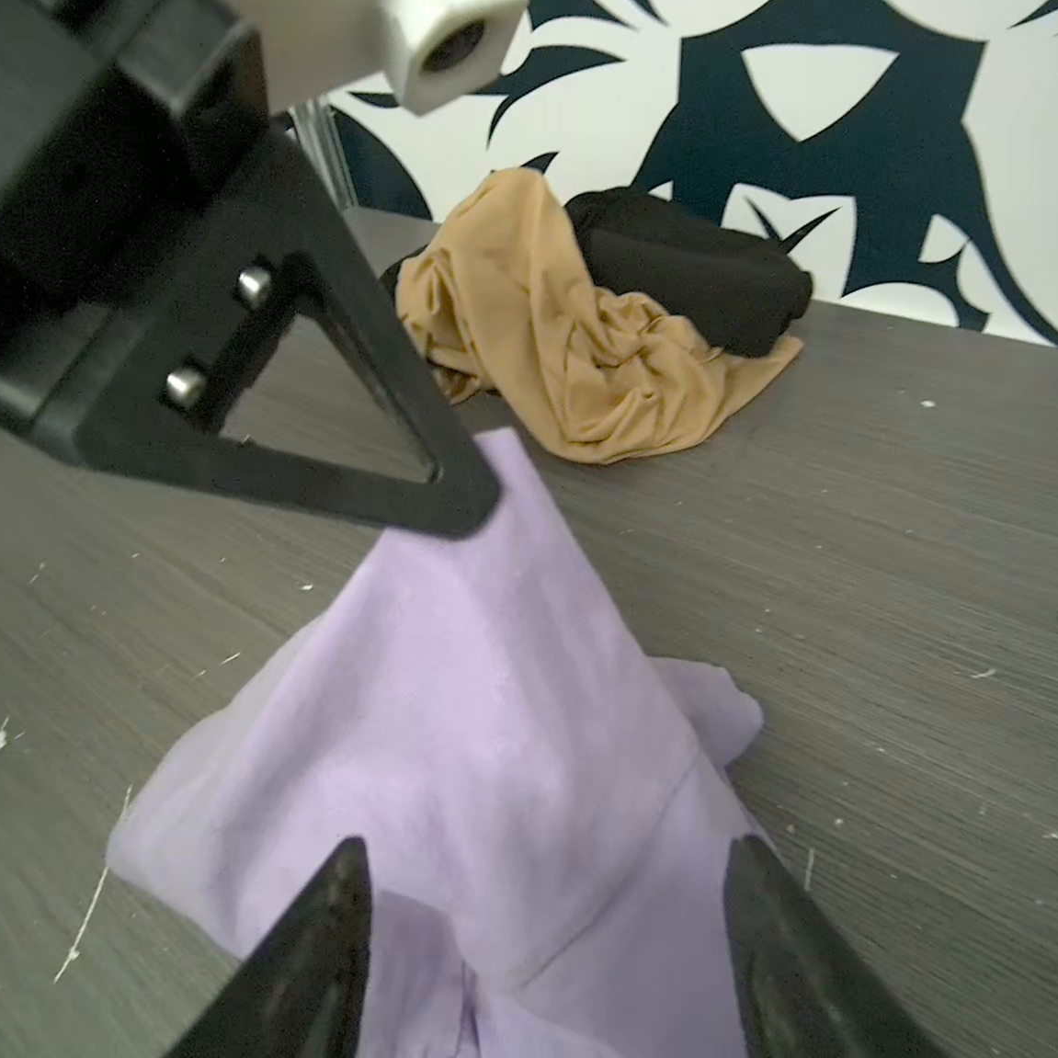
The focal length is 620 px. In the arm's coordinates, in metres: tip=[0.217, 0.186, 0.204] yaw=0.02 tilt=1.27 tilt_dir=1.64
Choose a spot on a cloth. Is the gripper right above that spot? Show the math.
Cloth: at (608, 374)
Where the gripper would land: (622, 1052)
Error right in the image ~ 0.021 m, ignoring height (the point only appears left of the landing spot because of the viewpoint)
Error up in the image ~ 0.364 m
Image right, in the arm's axes = (cos(yaw), sin(yaw)) = (cos(0.02), sin(0.02)) = (1.000, 0.020)
Image up, in the arm's axes = (-sin(yaw), cos(yaw)) = (-0.020, 1.000)
Move = error right * image right + error up * image up = 0.021 * (1.000, 0.020) + 0.364 * (-0.020, 1.000) = (0.014, 0.364) m
New position = tip + move = (0.217, 0.186) + (0.014, 0.364) = (0.231, 0.550) m
Length of the move = sqrt(0.014**2 + 0.364**2) = 0.364 m
Lined up (within 0.02 m)? 0.364 >= 0.02, so no
